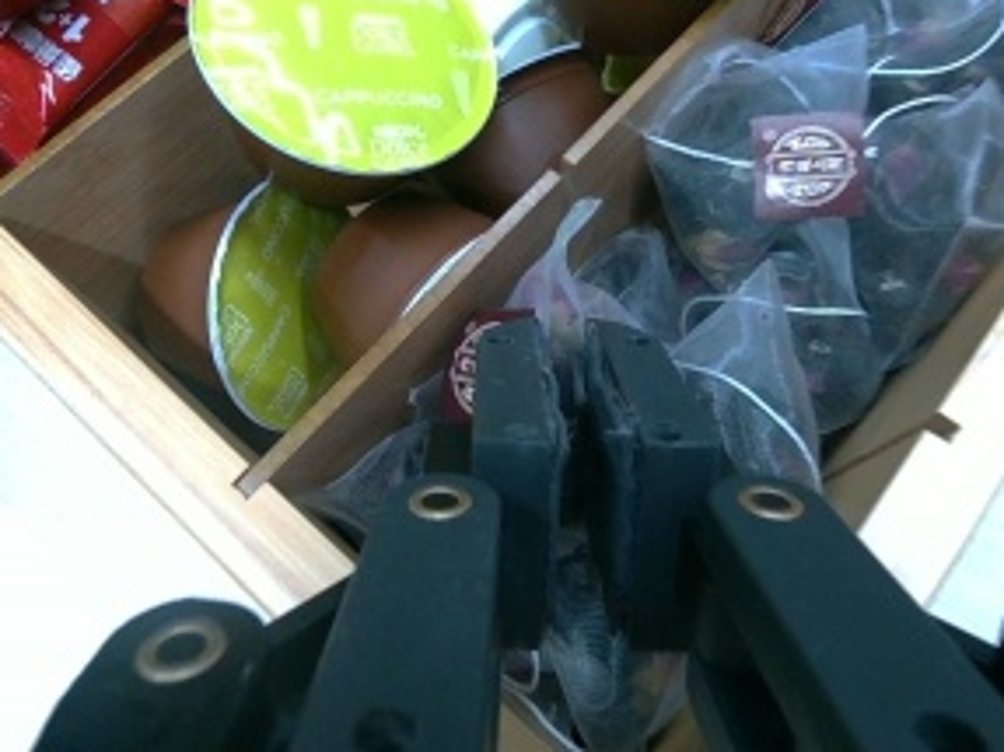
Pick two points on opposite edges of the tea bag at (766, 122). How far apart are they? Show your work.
Actual span: about 5.1 cm
Opposite edges: (666, 215), (862, 35)
Span in the image = sqrt((862 - 666)^2 + (215 - 35)^2) = 266 px
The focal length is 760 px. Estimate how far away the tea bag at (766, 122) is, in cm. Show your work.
Depth = focal length * actual span / span in the image = 760 * 5.1 / 266 = 14.6 cm
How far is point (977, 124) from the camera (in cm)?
12.7
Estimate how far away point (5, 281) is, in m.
0.12
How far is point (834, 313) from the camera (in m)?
0.14
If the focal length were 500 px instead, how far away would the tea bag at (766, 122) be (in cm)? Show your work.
Depth = focal length * actual span / span in the image = 500 * 5.1 / 266 = 9.6 cm
